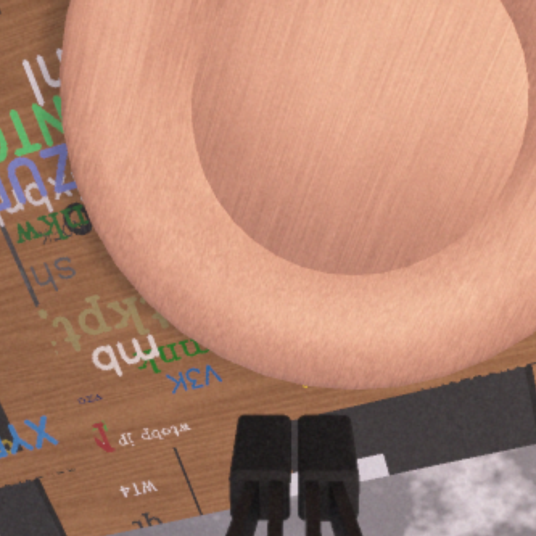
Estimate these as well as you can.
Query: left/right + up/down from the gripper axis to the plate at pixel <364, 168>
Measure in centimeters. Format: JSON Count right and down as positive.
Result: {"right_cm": 3.0, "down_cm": -0.4}
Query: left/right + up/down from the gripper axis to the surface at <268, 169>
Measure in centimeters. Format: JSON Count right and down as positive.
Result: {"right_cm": -1.1, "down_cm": -0.3}
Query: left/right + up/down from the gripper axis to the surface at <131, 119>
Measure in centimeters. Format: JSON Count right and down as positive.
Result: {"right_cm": -6.8, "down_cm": -2.4}
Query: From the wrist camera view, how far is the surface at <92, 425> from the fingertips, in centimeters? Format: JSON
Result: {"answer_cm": 27.5}
